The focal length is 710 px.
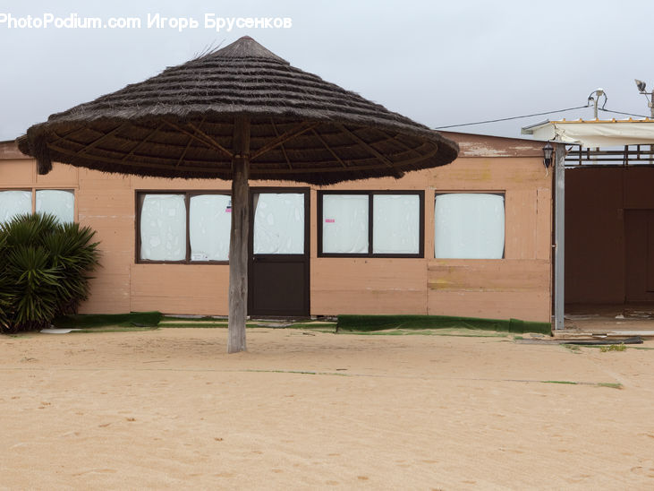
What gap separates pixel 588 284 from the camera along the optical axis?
617 inches

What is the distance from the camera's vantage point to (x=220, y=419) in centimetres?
432

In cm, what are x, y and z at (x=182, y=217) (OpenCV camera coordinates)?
(-218, -43, 1077)

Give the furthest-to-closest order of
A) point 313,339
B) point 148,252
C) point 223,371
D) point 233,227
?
point 148,252 > point 313,339 > point 233,227 > point 223,371

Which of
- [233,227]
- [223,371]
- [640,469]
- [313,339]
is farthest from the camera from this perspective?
[313,339]

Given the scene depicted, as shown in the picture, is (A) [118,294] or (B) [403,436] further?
(A) [118,294]

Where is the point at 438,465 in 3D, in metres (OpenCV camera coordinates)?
(0.55, 1.08, 3.52)

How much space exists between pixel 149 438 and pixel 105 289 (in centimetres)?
720

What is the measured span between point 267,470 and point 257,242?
24.3ft

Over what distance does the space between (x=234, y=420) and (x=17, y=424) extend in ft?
4.05

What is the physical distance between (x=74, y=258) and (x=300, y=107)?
207 inches

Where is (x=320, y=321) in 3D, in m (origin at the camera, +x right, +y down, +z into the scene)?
(-0.09, 1.10, 10.38)

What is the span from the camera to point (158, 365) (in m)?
6.55

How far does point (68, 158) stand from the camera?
7776 millimetres

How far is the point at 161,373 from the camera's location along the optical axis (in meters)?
5.98

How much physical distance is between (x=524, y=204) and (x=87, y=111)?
628 cm

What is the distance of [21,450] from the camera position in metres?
3.53

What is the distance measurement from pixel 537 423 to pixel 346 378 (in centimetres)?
182

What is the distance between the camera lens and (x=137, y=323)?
412 inches

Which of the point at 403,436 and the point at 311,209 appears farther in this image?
the point at 311,209

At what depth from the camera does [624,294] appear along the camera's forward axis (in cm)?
1558

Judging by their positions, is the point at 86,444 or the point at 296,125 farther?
the point at 296,125

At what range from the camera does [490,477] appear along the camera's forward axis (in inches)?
133
